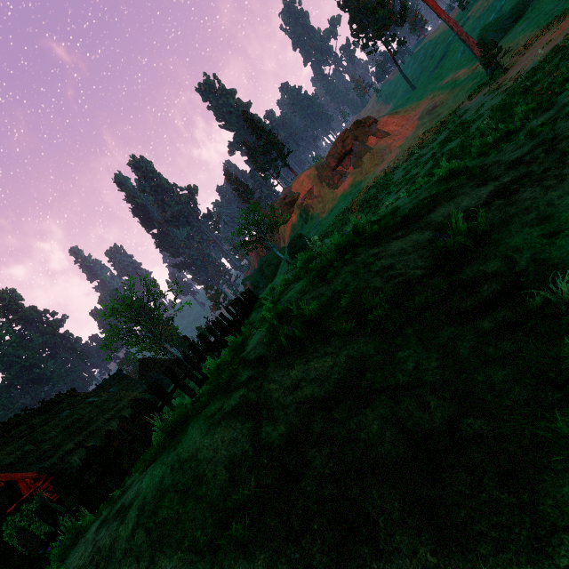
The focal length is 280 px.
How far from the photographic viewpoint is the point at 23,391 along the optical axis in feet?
251

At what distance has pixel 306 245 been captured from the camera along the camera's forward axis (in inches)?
1571

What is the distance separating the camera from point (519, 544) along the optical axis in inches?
56.4

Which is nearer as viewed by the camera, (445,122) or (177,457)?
(177,457)

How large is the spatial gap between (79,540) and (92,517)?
0.82 m

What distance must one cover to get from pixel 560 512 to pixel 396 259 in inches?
139

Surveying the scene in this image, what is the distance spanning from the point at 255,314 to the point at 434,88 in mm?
51701

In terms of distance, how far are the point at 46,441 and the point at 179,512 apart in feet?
60.8

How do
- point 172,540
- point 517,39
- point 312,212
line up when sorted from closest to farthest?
1. point 172,540
2. point 517,39
3. point 312,212

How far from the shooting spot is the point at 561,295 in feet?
7.50

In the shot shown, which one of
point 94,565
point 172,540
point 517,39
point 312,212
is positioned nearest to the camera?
point 172,540

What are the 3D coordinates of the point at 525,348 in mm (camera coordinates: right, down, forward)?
(1939, 518, 2285)

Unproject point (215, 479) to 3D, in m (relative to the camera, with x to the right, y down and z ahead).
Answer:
(-0.70, 1.99, 2.90)

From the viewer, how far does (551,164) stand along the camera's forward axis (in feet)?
15.1

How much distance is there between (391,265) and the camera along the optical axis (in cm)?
448

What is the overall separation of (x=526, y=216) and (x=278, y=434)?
4170 mm

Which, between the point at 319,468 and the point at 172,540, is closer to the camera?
the point at 319,468

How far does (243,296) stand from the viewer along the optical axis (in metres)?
15.1

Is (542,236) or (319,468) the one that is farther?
(542,236)

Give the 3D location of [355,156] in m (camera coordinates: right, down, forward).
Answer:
(11.13, -20.10, 44.81)

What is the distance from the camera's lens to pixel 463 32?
2781 cm

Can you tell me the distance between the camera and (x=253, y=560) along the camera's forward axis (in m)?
2.18

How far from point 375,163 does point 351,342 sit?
1671 inches
